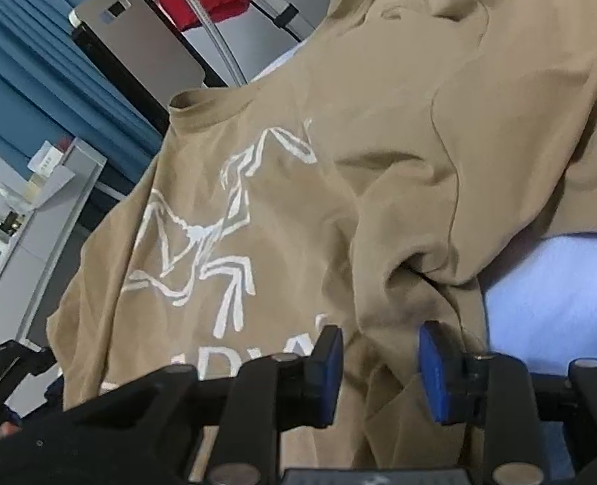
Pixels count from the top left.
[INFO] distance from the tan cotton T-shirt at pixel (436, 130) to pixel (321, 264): 3 inches
